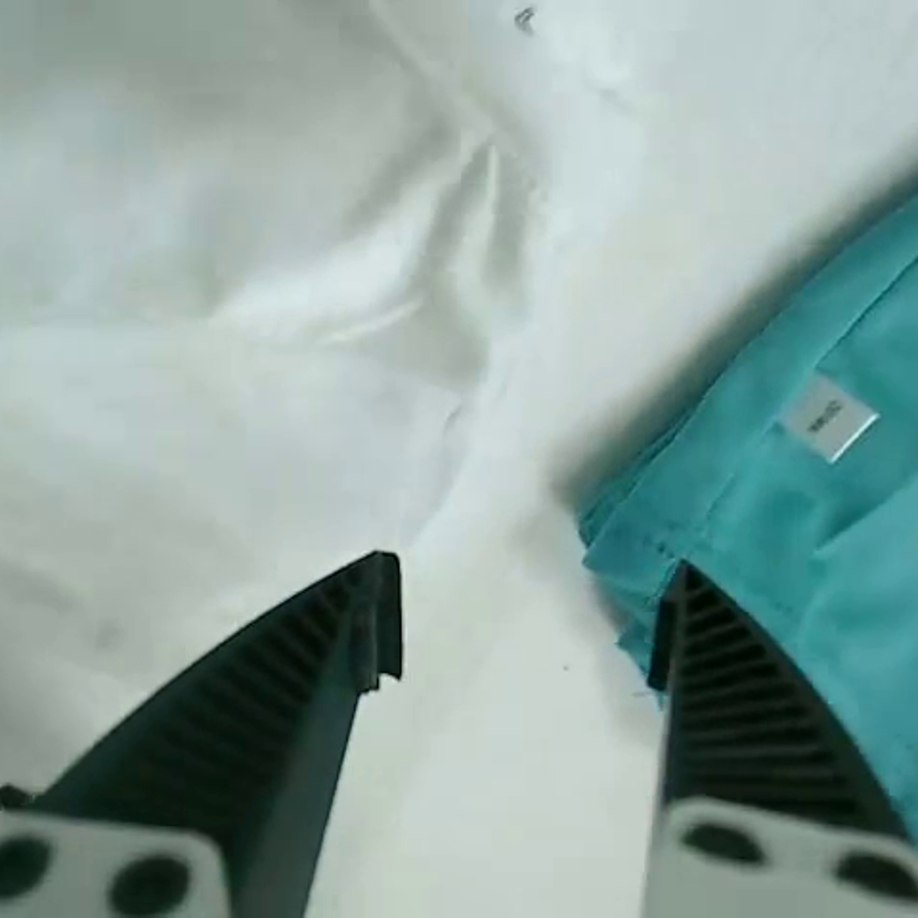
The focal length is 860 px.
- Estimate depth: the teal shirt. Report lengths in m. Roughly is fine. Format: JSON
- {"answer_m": 0.19}
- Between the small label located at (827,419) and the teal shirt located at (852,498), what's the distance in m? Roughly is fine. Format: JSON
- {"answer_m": 0.02}
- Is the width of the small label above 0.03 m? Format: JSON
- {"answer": false}
